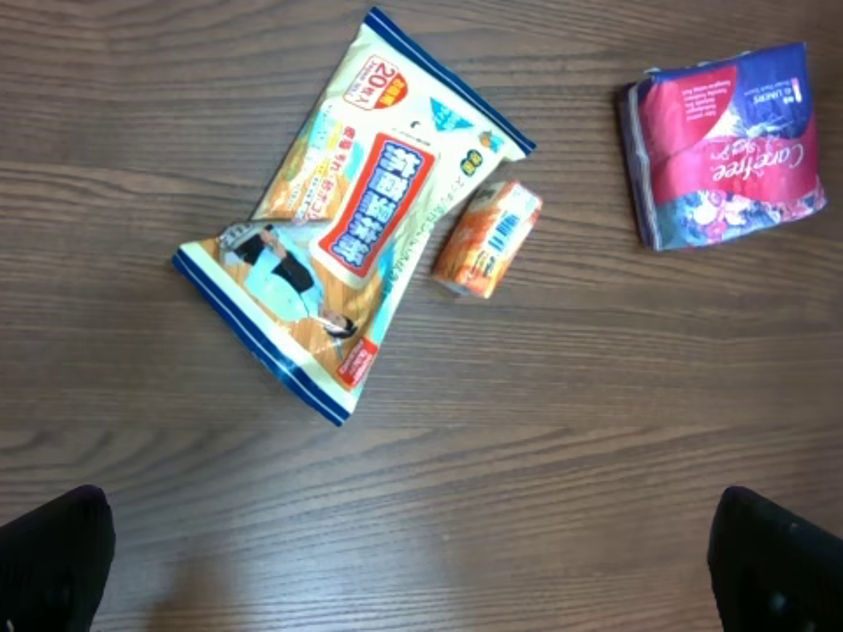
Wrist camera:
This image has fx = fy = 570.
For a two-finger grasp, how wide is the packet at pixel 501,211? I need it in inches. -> 1.7
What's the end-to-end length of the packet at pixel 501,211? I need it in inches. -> 3.1
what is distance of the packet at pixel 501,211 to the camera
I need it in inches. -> 14.1
